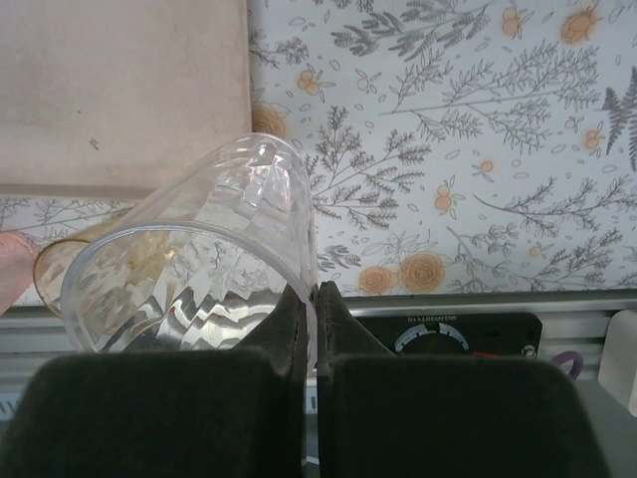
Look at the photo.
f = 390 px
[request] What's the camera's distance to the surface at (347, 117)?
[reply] 12 inches
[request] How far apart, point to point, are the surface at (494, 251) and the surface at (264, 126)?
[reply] 9 inches
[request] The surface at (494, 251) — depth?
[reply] 13 inches
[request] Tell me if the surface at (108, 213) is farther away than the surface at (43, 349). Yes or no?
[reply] no
